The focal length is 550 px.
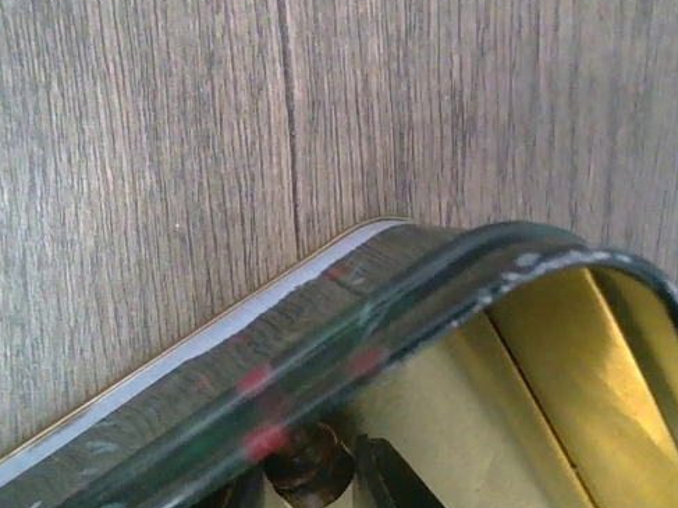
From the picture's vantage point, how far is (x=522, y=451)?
4.32 inches

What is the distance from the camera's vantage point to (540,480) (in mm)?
111

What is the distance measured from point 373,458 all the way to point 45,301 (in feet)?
0.197

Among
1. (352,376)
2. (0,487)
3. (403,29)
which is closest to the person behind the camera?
(352,376)

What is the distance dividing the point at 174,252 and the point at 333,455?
0.145 feet

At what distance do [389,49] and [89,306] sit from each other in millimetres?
69

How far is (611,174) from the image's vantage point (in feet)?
0.362

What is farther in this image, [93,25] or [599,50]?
[599,50]

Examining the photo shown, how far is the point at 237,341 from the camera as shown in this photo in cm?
8.0

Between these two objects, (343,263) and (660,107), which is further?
(660,107)

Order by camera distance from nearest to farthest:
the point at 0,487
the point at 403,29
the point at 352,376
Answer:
1. the point at 352,376
2. the point at 0,487
3. the point at 403,29

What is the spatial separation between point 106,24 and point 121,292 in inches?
1.75

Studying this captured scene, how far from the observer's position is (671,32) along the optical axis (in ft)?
0.362

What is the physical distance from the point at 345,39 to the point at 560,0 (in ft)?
0.137

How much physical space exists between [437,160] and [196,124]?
0.044 metres

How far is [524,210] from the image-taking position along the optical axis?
0.351 feet

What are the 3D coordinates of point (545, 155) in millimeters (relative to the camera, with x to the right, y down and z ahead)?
(39, -19, 107)

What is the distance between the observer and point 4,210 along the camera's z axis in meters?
0.087

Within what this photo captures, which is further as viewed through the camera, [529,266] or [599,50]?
[599,50]

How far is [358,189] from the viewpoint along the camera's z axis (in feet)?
0.326

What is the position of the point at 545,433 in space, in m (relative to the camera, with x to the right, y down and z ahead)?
(0.040, 0.035, 0.106)

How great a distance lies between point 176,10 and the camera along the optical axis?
0.090 metres

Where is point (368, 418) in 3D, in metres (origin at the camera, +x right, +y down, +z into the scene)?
(0.005, 0.031, 0.102)
